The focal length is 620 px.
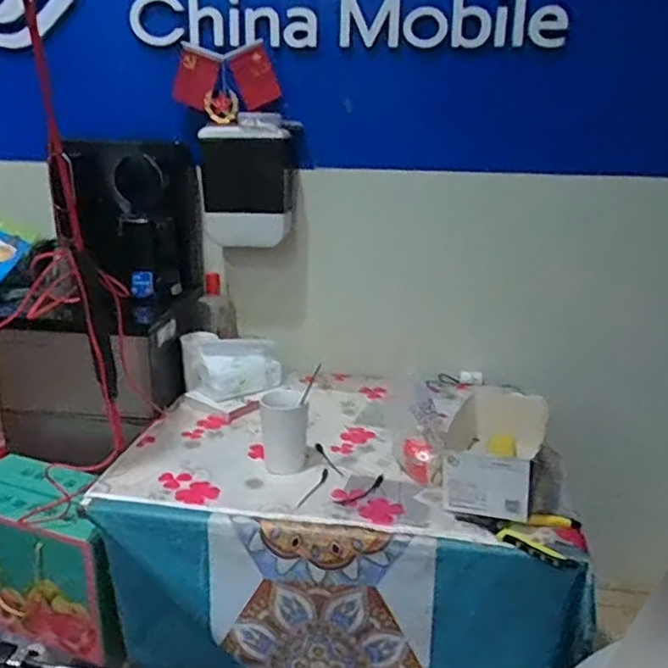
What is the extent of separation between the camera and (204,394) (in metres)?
1.25

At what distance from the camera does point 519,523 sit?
86.0cm

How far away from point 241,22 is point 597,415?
4.166ft

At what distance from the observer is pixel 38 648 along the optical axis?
1.05 m

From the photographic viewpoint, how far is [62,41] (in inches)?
52.49

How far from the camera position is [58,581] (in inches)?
38.76

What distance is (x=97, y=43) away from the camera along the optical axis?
1317mm

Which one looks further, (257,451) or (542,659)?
(257,451)

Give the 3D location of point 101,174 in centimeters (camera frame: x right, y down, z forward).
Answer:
(-45.6, -31.3, 121.5)

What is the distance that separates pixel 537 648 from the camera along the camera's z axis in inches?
32.60

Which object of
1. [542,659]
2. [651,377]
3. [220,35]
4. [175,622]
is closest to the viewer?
[542,659]

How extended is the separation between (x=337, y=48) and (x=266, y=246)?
1.373 ft

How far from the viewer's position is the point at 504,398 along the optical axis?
1.08 metres

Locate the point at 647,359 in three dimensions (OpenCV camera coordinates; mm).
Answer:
(767, 61, 1518)

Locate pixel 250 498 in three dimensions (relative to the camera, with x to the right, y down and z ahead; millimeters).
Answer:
(-126, 247, 933)

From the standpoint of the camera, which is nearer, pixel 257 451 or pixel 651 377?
pixel 257 451

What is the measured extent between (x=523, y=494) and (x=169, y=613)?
56.0cm

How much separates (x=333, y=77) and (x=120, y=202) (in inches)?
20.41

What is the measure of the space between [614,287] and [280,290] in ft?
2.62

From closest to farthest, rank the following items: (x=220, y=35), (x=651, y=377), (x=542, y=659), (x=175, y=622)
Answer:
(x=542, y=659), (x=175, y=622), (x=220, y=35), (x=651, y=377)

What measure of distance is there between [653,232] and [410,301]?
1.805 feet

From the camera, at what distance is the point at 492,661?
2.776ft
